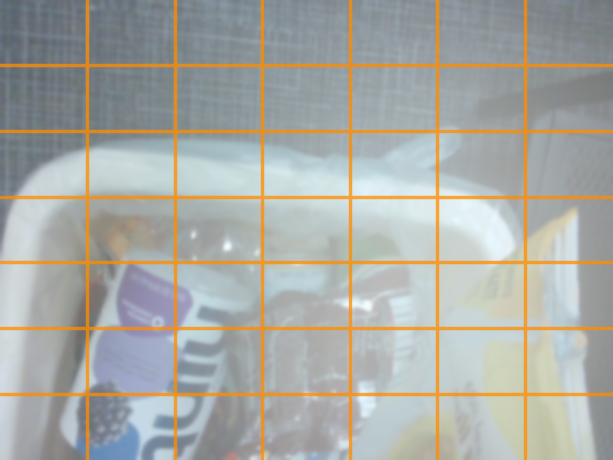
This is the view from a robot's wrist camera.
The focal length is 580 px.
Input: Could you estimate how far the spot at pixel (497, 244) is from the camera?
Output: approx. 279 mm
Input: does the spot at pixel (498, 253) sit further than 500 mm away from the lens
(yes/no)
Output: no
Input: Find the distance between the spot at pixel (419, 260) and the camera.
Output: approx. 313 mm
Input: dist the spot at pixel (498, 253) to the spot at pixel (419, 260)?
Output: approx. 47 mm
